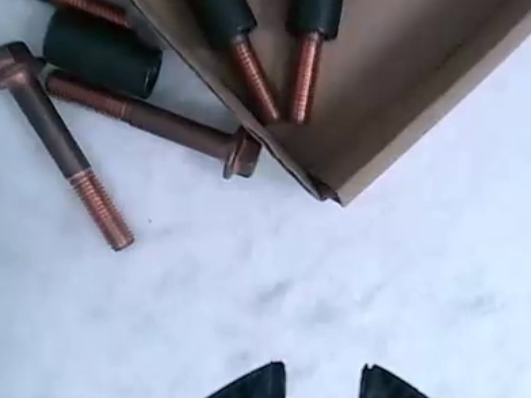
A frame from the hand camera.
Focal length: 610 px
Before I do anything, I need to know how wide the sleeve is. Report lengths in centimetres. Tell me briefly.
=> Approximately 2.1 cm.
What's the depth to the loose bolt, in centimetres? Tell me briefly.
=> The camera is 21.1 cm from the loose bolt.
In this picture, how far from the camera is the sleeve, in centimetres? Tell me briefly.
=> 20.2 cm, roughly.
